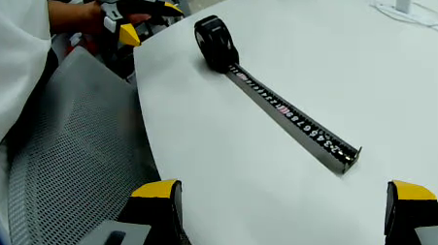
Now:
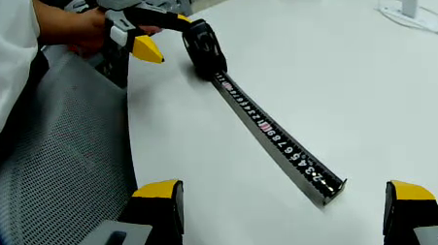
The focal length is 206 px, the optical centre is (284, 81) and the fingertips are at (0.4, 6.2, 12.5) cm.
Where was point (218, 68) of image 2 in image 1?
[231, 61]
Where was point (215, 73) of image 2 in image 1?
[228, 65]
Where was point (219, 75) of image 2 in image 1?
[232, 67]
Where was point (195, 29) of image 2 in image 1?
[209, 24]
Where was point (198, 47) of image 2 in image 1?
[213, 41]
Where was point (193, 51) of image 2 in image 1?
[207, 46]
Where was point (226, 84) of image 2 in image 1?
[241, 75]
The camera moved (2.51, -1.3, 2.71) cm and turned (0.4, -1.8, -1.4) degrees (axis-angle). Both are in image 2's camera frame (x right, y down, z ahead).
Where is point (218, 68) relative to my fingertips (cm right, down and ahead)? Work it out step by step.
Match in image 1: (231, 61)
Lens distortion: too large to triangulate
Estimated depth ≈ 30.2 cm
Right of the camera ≈ -10.2 cm
Down from the camera ≈ -2.0 cm
Offset = (right, down, depth) - fingertips = (-10.2, -2.0, 30.2) - (0.4, 6.2, 12.5) = (-10.6, -8.2, 17.7) cm
Would the fingertips close on that exact spot? no
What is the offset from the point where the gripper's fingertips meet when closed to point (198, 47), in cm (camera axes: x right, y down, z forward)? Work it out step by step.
Match in image 1: (213, 41)
Lens distortion: too large to triangulate
Estimated depth ≈ 28.5 cm
Right of the camera ≈ -12.8 cm
Down from the camera ≈ -5.0 cm
Offset = (right, down, depth) - fingertips = (-12.8, -5.0, 28.5) - (0.4, 6.2, 12.5) = (-13.2, -11.2, 16.0) cm
Would the fingertips close on that exact spot? no
